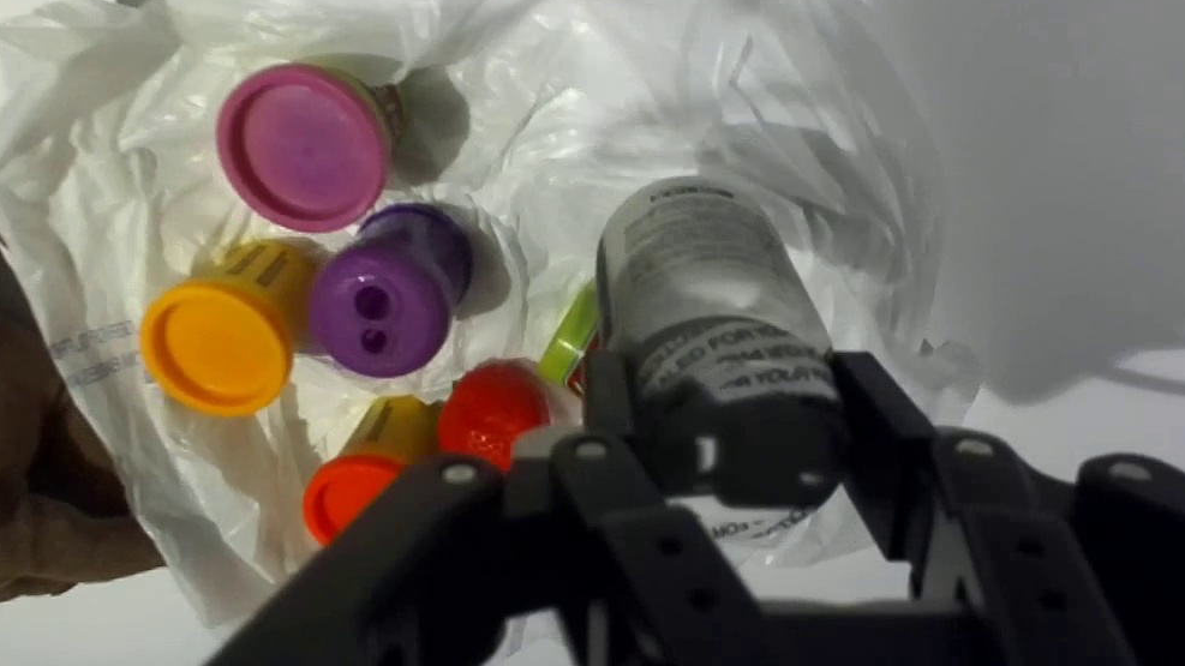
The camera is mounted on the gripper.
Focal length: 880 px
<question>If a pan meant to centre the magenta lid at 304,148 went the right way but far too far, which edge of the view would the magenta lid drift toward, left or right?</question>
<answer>right</answer>
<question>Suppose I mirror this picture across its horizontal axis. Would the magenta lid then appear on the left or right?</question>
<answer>left</answer>
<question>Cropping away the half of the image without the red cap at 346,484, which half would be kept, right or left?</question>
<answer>left</answer>
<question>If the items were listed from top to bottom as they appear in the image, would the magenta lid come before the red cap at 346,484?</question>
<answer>yes</answer>
